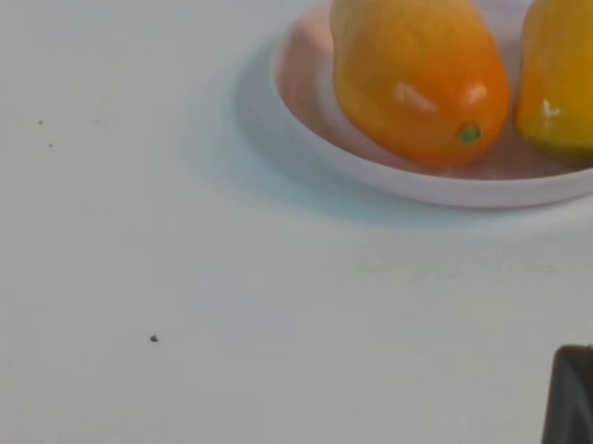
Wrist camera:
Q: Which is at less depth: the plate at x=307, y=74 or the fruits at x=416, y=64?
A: The nearer one is the fruits.
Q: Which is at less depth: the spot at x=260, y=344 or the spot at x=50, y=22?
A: The nearer one is the spot at x=260, y=344.
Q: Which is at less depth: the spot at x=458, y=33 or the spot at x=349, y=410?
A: The nearer one is the spot at x=349, y=410.
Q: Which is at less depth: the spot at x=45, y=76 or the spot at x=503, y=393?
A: The nearer one is the spot at x=503, y=393.
